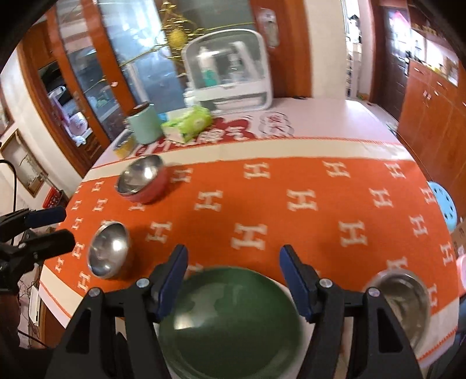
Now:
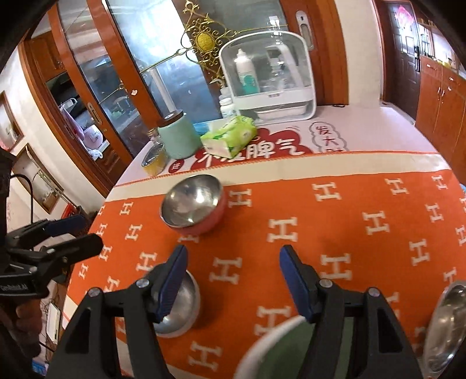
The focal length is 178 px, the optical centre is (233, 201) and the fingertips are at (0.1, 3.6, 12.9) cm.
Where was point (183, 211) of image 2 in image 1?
[134, 184]
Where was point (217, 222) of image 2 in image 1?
[158, 193]
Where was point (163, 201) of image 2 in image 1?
[120, 176]
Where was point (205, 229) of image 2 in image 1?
[147, 198]
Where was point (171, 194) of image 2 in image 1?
[126, 170]
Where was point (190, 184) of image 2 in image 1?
[140, 163]
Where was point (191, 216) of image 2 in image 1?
[138, 187]
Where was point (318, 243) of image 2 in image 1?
[237, 213]
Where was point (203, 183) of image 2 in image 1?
[152, 162]
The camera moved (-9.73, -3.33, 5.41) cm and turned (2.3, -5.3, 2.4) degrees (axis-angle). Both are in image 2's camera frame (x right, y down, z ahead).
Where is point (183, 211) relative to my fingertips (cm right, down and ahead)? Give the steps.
Match in image 1: (134, 184)
Lens distortion: too large to triangulate
Depth ≈ 32.8 cm
Right of the camera ≈ -9.5 cm
Down from the camera ≈ 1.9 cm
From the fingertips = (right, down, depth) - fingertips = (-9.5, 1.9, 32.8) - (0.1, 3.6, 12.9) = (-9.6, -1.7, 19.9) cm
If I closed now, would that point be between the fingertips? no
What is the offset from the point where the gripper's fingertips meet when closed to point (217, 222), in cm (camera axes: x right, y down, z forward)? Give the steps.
Match in image 1: (158, 193)
Lens distortion: too large to triangulate
Depth ≈ 30.7 cm
Right of the camera = (x - centre x) * depth / focal length = (217 - 233) * 30.7 / 178 = -2.8 cm
Down from the camera = (y - centre y) * depth / focal length = (222 - 201) * 30.7 / 178 = 3.6 cm
From the fingertips = (right, down, depth) - fingertips = (-2.8, 3.6, 30.7) - (0.1, 3.6, 12.9) = (-2.9, 0.0, 17.8) cm
If I closed now, would that point be between the fingertips? no
